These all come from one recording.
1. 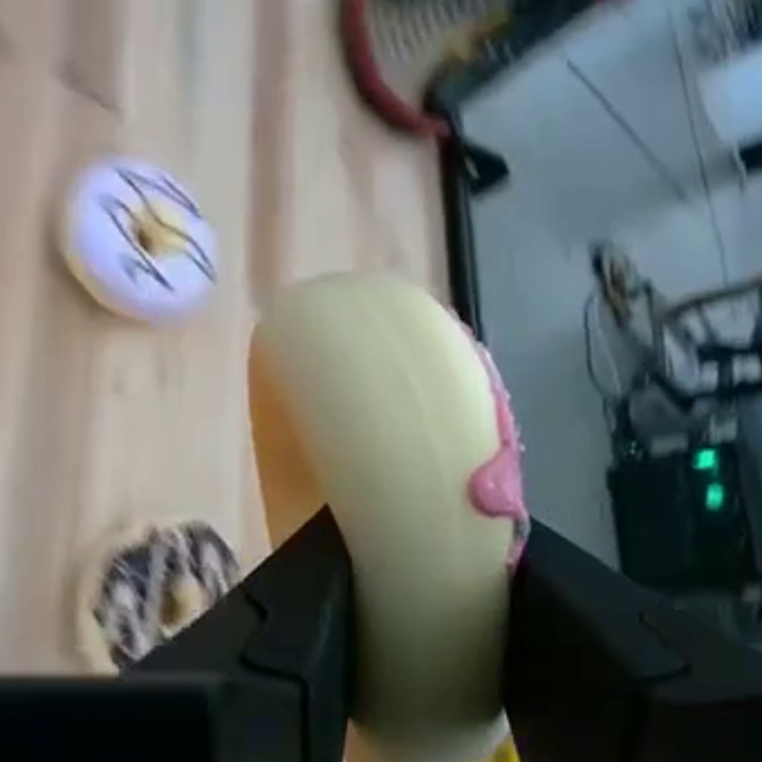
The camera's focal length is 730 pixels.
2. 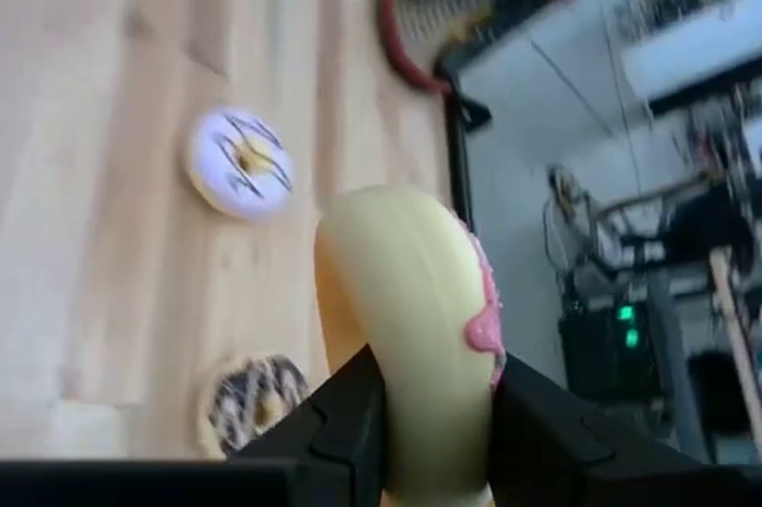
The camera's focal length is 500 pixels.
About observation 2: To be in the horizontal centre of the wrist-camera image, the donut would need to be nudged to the right.
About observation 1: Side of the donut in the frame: left.
